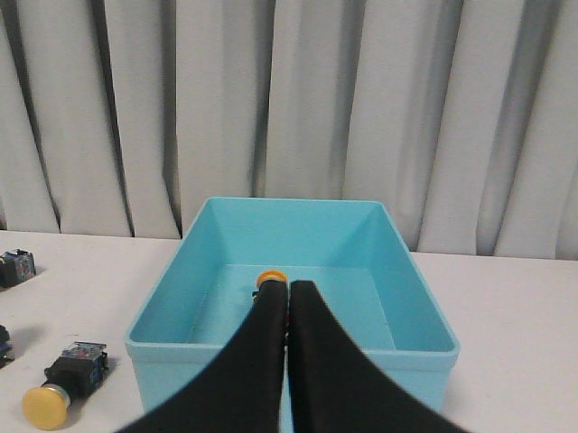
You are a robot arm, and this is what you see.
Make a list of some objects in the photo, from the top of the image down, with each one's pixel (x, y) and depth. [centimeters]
- gray curtain: [118, 117]; 62.0 cm
- light blue bin: [362, 268]; 61.4 cm
- black motor with yellow cap: [81, 367]; 39.3 cm

